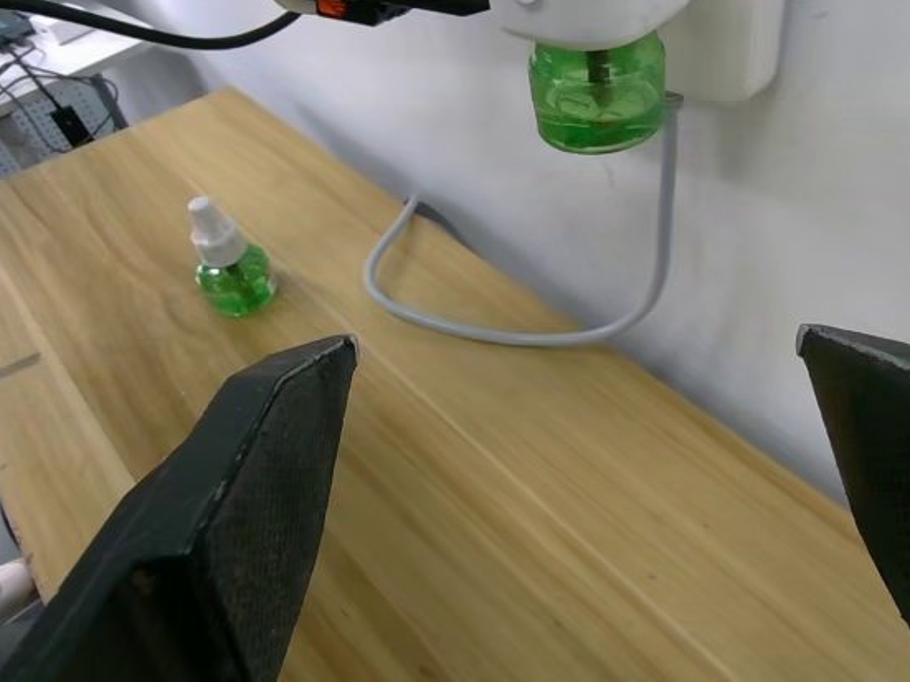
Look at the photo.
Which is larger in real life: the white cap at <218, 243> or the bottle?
bottle
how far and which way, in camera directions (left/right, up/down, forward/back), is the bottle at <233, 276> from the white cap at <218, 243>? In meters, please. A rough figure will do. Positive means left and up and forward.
[+0.00, -0.02, +0.01]
